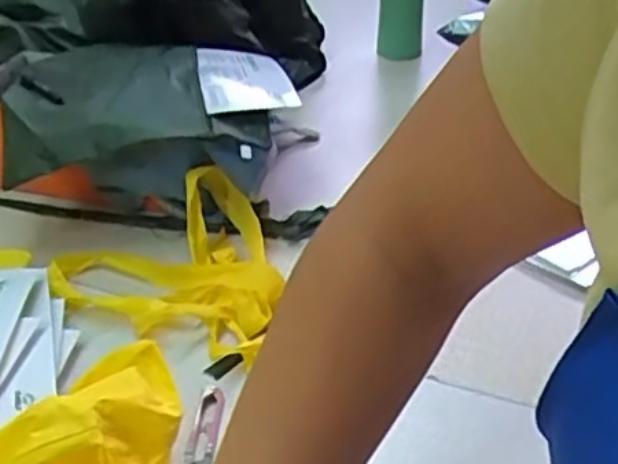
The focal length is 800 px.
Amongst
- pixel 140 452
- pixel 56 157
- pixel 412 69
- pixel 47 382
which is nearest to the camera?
pixel 140 452

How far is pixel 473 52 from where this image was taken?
0.37 metres

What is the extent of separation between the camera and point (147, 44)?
105.4 centimetres

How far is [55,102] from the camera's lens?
0.93 meters

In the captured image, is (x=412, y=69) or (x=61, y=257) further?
(x=412, y=69)

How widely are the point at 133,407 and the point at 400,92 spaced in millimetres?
923

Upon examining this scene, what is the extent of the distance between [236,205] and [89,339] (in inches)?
10.33

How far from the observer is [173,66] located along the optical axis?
1.00 metres

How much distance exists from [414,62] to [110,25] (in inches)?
22.58

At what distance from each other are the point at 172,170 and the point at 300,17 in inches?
22.26

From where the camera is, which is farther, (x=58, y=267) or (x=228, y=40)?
(x=228, y=40)

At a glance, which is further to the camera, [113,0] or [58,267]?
[113,0]

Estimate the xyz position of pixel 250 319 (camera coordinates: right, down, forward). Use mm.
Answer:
(-55, 81, 745)

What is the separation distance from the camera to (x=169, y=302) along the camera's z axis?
0.76 m

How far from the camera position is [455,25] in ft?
3.99

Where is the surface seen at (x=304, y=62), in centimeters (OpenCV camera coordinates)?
(-0.8, -28.0, 132.8)

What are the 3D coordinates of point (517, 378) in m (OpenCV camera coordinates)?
(0.184, 0.130, 0.707)

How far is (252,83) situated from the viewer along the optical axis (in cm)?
103.7

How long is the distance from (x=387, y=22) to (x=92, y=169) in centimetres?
68.8

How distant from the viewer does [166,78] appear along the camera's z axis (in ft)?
3.14

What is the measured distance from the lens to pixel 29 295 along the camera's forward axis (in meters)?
0.77

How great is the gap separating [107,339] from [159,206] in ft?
0.68

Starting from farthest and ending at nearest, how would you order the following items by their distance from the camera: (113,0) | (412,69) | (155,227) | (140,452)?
1. (412,69)
2. (113,0)
3. (155,227)
4. (140,452)
